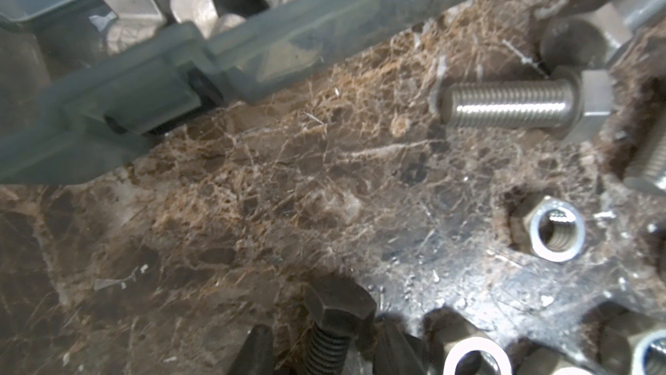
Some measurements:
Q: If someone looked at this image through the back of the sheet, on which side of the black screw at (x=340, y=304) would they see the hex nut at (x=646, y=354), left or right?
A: left
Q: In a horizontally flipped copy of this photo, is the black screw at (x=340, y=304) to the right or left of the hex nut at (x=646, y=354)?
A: right
